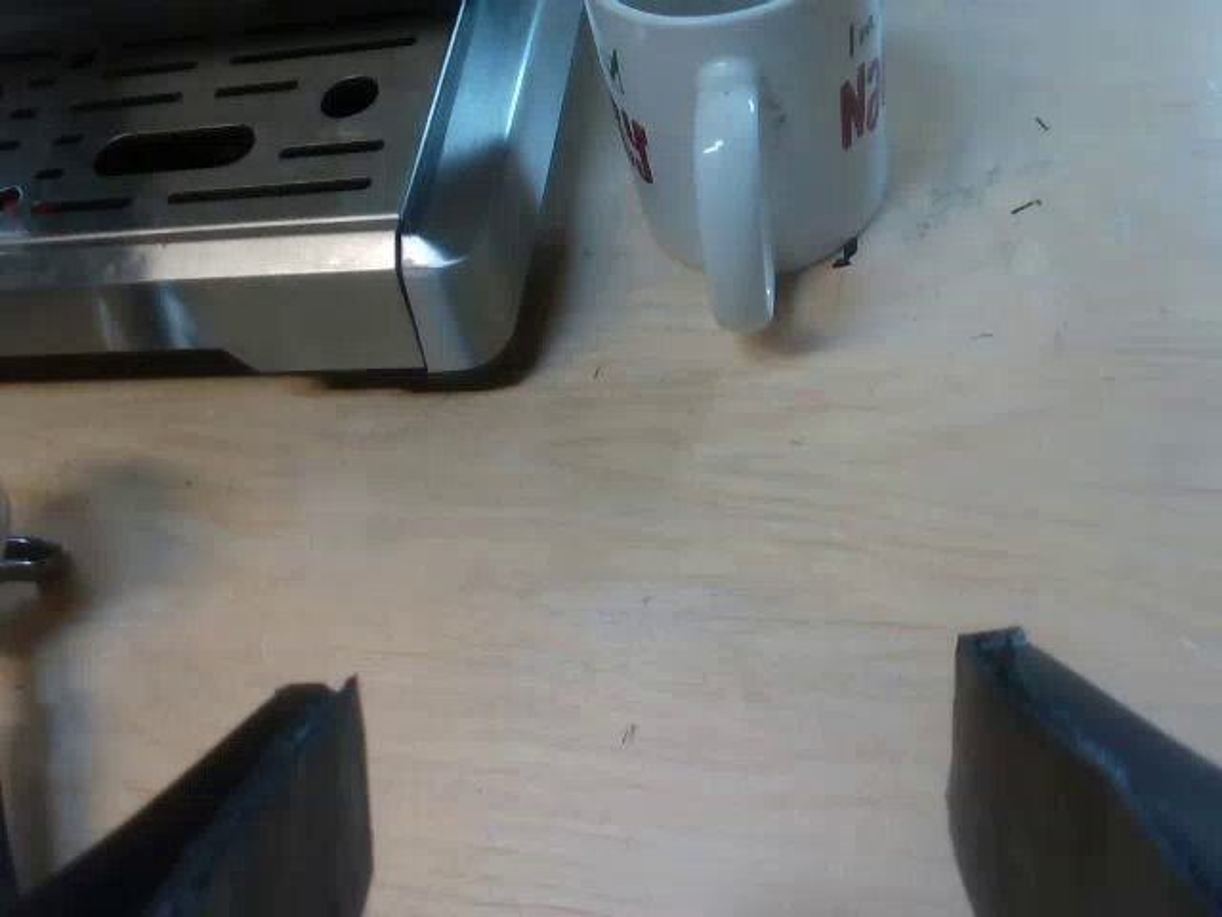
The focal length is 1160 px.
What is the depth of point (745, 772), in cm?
28.5
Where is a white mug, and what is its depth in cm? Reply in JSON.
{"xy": [764, 96], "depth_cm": 30.6}
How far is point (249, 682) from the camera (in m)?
0.33
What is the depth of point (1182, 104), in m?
0.37
